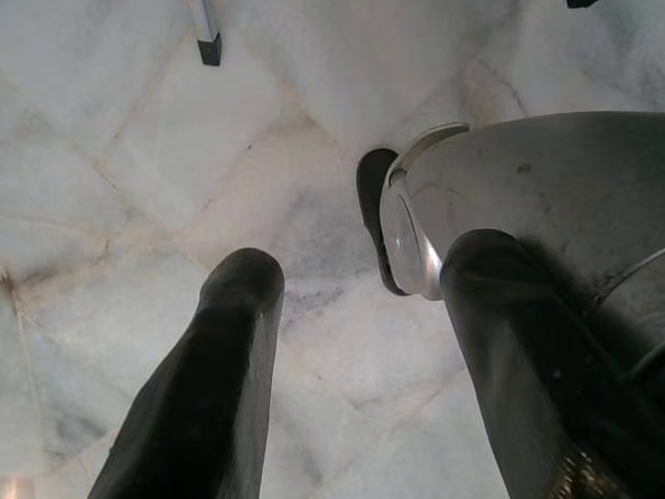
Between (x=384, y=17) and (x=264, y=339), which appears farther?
(x=384, y=17)

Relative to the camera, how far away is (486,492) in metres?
0.64

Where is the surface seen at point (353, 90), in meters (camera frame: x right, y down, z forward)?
(0.025, -0.194, 0.551)

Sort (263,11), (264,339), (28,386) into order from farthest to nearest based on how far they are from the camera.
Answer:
(28,386)
(263,11)
(264,339)

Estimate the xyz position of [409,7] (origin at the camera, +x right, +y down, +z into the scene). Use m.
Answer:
(0.091, -0.286, 0.534)

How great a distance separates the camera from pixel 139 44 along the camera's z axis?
0.54 meters

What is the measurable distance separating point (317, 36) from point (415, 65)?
0.12 metres

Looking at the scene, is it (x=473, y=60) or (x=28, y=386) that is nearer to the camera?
(x=473, y=60)

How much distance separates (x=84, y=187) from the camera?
58.1 centimetres

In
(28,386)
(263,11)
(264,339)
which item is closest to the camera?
(264,339)

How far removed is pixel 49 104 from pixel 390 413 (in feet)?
1.97

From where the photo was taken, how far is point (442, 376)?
0.62 meters

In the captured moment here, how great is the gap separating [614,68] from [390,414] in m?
0.53

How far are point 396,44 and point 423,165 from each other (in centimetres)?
33.4

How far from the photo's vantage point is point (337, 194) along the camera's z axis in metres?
0.58

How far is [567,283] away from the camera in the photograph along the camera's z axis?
86 millimetres

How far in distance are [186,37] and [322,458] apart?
586 mm

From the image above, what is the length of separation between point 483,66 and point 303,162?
0.25 meters

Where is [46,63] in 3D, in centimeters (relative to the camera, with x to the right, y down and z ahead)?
(-34.9, -22.8, 55.2)

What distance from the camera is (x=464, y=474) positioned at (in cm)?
64.0

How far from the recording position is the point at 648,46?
0.54 m

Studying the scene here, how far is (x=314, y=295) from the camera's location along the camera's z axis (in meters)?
0.60

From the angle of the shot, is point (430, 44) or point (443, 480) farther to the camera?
point (443, 480)
